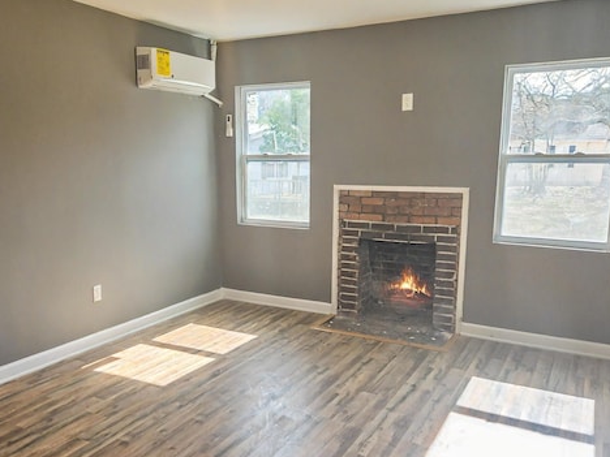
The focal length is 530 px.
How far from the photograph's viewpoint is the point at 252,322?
174 inches

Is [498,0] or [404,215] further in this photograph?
[404,215]

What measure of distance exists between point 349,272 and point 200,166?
166cm

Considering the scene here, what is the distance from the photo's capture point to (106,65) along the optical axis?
3.75m

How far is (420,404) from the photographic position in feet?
9.80

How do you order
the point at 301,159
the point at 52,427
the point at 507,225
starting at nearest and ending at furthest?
the point at 52,427
the point at 507,225
the point at 301,159

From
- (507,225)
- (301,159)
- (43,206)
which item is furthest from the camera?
(301,159)

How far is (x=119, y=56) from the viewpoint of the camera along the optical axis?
385cm

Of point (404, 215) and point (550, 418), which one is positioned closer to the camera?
point (550, 418)

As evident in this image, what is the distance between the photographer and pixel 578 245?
3.76 m

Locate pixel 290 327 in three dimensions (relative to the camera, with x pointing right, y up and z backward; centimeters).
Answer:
(-13, -82, -432)

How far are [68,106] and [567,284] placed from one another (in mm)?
3651

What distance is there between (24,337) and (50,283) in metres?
0.39

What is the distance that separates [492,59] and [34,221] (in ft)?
10.9

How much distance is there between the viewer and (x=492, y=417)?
9.35 ft

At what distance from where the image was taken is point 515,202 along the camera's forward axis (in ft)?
13.0

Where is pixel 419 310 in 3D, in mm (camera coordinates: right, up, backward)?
(985, -715, -4599)

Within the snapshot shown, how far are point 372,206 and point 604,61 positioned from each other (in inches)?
73.2

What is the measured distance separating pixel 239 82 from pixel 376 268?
2.09 metres

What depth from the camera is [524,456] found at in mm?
2482

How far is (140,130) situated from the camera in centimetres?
410

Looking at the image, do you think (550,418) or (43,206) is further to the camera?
(43,206)

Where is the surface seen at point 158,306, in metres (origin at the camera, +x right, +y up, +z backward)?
(-1.24, -0.66, -4.39)
